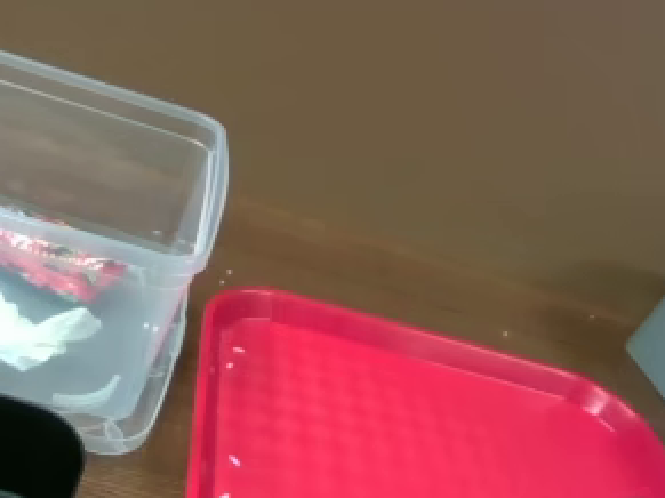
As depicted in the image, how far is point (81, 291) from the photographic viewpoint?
290mm

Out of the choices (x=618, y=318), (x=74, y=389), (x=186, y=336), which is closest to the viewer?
(x=74, y=389)

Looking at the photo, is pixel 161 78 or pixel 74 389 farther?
pixel 161 78

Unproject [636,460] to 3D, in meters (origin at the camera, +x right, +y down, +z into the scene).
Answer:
(0.189, 0.133, 0.480)

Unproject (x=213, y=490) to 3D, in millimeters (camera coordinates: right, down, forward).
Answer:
(-54, 108, 326)

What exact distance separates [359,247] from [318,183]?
0.212 ft

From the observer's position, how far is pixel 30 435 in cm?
27.3

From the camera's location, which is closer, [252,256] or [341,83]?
[252,256]

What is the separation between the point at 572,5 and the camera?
1.892ft

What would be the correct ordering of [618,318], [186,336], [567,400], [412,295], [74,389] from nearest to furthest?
[74,389] → [186,336] → [567,400] → [412,295] → [618,318]

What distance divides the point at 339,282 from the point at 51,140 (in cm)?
22.5

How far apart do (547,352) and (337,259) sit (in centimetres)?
17.3

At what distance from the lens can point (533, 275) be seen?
2.243 feet

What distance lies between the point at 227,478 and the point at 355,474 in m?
0.070

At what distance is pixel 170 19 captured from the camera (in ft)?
1.817

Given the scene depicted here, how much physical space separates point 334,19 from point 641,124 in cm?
26.2

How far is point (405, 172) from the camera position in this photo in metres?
0.627

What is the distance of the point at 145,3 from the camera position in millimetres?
547

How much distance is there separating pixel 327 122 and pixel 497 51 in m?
0.138

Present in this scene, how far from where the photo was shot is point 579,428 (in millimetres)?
492

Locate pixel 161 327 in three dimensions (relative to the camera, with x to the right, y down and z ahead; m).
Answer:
(-0.074, 0.034, 0.311)

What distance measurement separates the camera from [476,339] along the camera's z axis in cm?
55.1

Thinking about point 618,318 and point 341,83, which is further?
point 618,318
